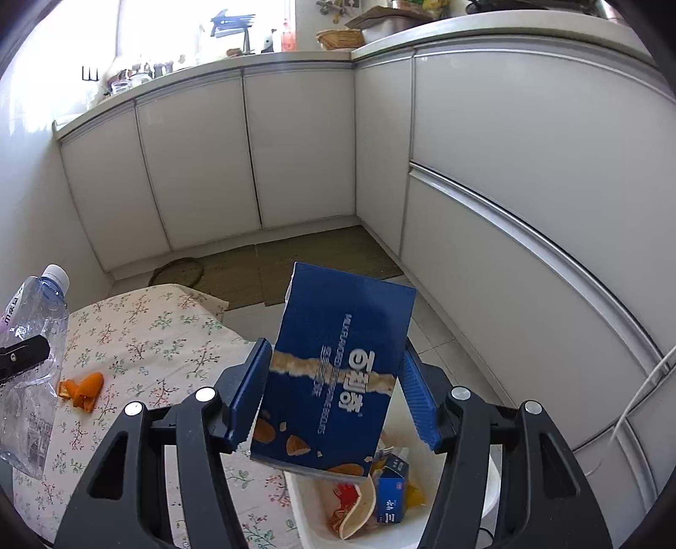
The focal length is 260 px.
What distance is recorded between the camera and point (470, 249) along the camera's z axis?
19.44 inches

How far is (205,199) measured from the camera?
0.87 meters

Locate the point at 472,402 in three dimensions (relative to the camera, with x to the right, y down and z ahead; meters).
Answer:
(0.046, 0.040, 0.070)

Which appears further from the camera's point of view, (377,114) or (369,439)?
(377,114)

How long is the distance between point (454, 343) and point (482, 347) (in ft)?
0.52

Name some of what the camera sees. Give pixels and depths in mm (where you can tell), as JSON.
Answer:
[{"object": "brown floor mat", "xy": [321, 257], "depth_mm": 995}, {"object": "white trash bin", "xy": [304, 512]}, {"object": "small blue carton", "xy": [390, 493], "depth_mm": 305}, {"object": "flattened blue biscuit box", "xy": [338, 375], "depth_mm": 100}]

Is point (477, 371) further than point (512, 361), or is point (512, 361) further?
point (477, 371)

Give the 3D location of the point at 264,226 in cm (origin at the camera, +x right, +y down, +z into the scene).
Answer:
(-27.7, -21.4, 102.4)

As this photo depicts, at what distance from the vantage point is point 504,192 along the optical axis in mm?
365

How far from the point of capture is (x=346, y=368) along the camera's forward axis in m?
0.10

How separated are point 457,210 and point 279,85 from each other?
71.8 cm

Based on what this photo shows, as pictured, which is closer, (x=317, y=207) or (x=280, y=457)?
(x=280, y=457)

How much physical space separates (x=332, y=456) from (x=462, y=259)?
0.54m

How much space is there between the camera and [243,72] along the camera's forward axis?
2.082ft

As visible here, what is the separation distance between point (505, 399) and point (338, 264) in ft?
2.33

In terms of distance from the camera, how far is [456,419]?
6.7 centimetres

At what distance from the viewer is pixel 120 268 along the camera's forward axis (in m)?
0.90

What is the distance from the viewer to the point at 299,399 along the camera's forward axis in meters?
0.10
